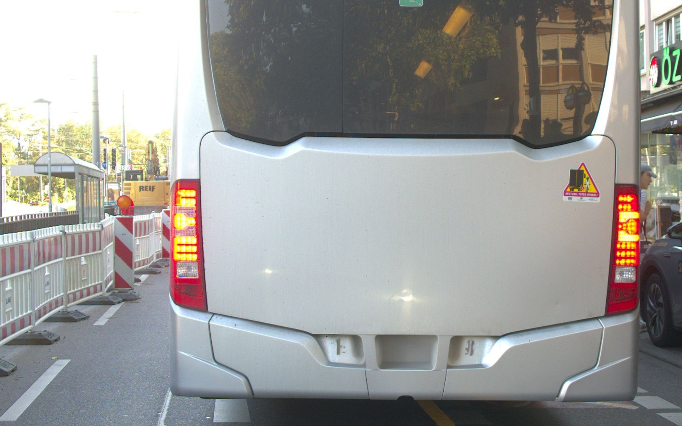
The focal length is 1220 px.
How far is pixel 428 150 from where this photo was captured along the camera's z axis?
626cm

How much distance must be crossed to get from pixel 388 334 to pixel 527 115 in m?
1.33

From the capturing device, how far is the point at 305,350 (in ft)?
20.6

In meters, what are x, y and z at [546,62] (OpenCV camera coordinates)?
(1.07, -0.75, 6.29)

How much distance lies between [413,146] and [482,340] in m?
1.06

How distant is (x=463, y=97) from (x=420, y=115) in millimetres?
241

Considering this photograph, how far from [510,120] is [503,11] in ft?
1.83

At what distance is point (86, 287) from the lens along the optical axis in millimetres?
15053

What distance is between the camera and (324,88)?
6.28 metres

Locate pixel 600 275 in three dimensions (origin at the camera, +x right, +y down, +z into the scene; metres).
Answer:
(1.36, 0.34, 6.30)

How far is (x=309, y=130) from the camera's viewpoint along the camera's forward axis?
6303 millimetres

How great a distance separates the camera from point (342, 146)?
6302mm

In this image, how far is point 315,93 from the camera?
20.5 ft

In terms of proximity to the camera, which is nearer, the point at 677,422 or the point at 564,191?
the point at 564,191

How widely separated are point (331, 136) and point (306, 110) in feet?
0.61

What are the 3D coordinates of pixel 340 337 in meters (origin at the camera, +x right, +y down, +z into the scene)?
(0.01, 0.66, 6.25)

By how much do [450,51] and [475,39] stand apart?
150 mm

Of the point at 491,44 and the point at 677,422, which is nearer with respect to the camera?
the point at 491,44

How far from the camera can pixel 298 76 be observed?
248 inches

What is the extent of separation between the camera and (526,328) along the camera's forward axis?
247 inches

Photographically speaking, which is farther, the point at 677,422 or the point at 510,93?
the point at 677,422
